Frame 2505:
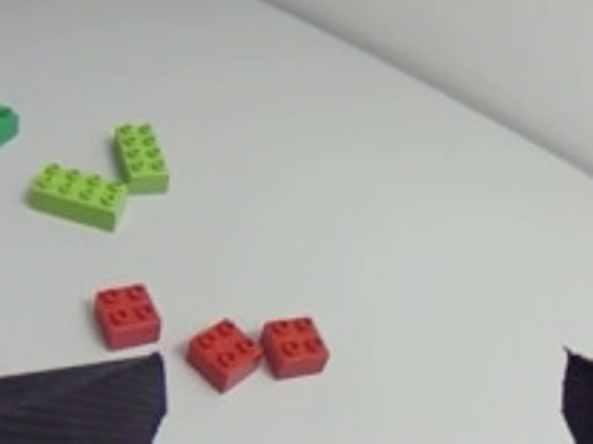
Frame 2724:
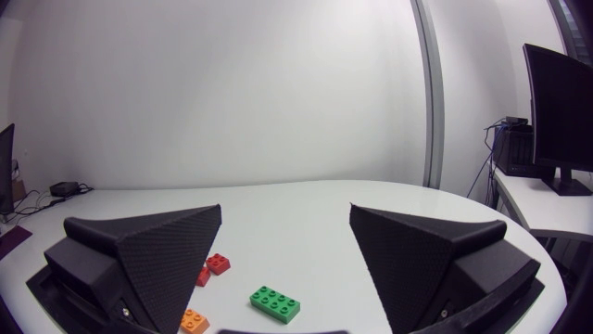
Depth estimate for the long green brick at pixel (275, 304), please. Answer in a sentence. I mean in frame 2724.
The range from the camera to the long green brick at pixel (275, 304) is 0.225 meters.
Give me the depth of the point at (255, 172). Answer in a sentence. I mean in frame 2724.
The camera's distance to the point at (255, 172) comes out to 0.801 meters.
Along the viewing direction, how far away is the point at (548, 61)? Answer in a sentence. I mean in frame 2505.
The camera is separated from the point at (548, 61) by 0.702 meters.
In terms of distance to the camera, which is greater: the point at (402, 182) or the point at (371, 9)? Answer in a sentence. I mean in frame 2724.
Of the point at (402, 182) and the point at (371, 9), the more distant from the viewpoint is the point at (402, 182).
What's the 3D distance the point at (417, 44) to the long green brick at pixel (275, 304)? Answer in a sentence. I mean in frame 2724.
The distance separating the point at (417, 44) and the long green brick at pixel (275, 304) is roughly 1.056 meters.
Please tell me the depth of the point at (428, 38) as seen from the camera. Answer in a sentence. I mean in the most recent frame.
The distance between the lens and the point at (428, 38) is 0.500 meters.
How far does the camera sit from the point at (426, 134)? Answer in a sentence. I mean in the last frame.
The camera's distance to the point at (426, 134) comes out to 0.822 meters.
